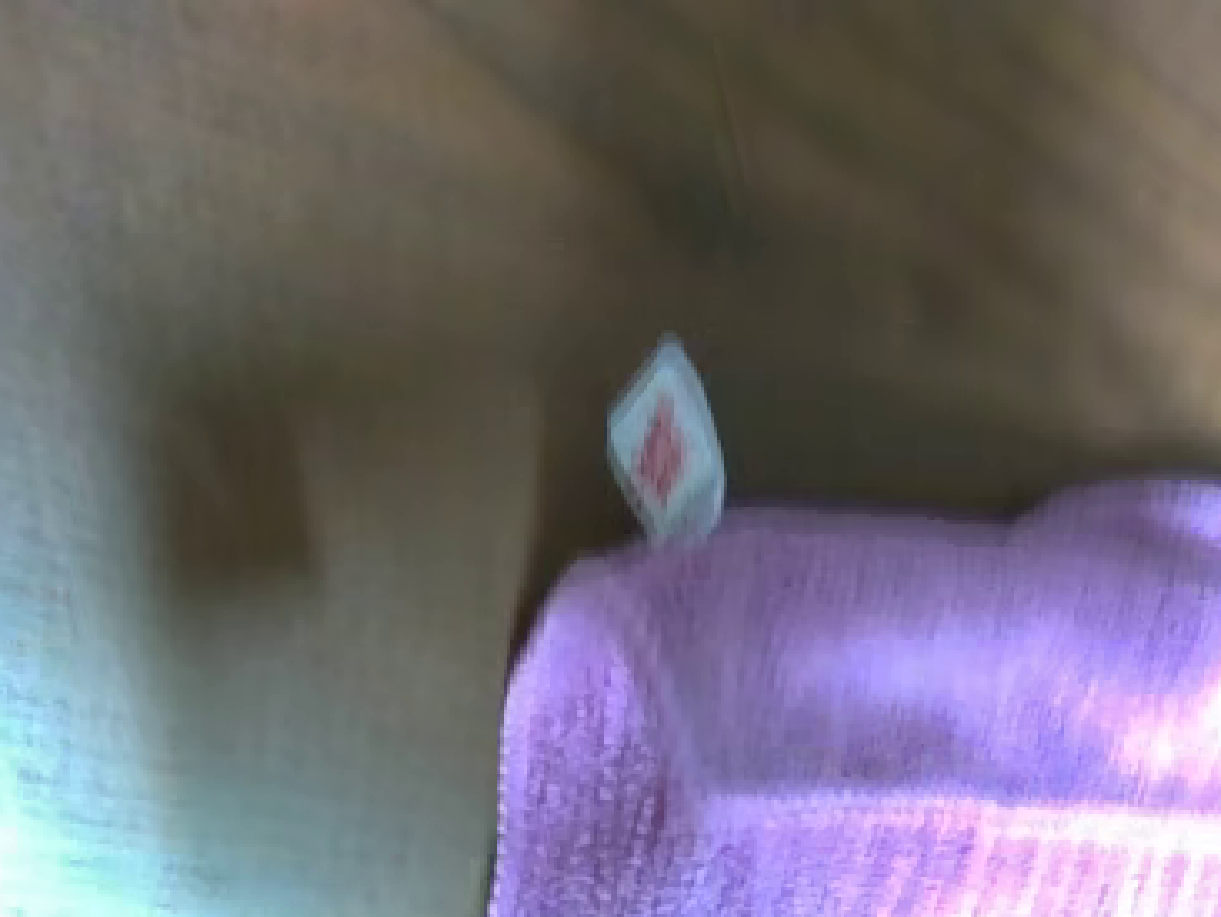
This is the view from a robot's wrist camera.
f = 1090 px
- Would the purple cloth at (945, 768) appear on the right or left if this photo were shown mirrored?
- Left
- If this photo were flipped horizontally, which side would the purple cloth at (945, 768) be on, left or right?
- Left
